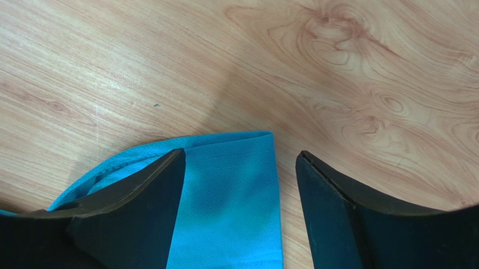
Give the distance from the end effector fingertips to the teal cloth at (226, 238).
Straight-line range from the fingertips to the teal cloth at (226, 238): 6.7 cm.
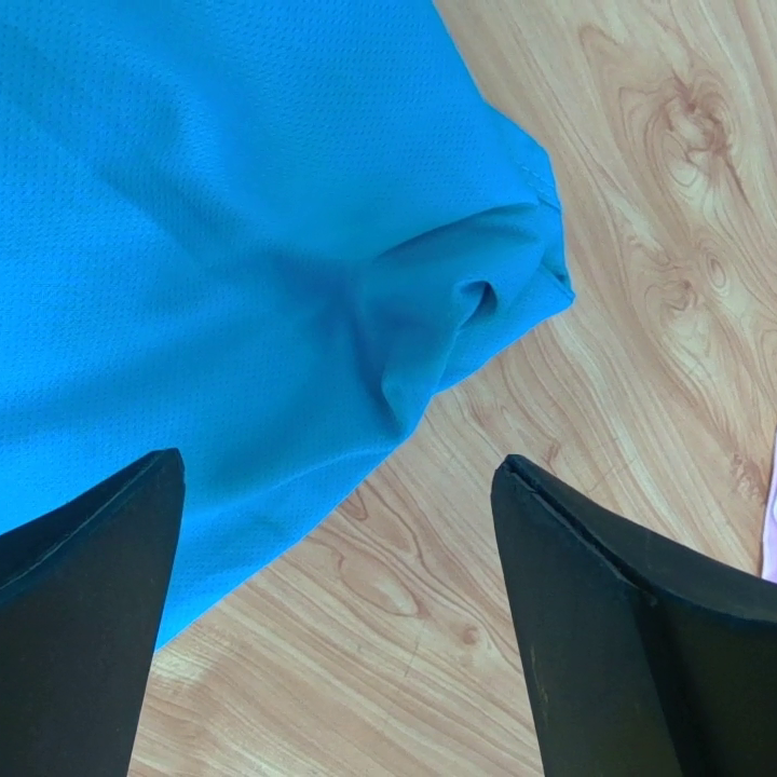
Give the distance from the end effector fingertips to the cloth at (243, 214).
Straight-line range from the fingertips to the cloth at (243, 214): 8.5 cm.
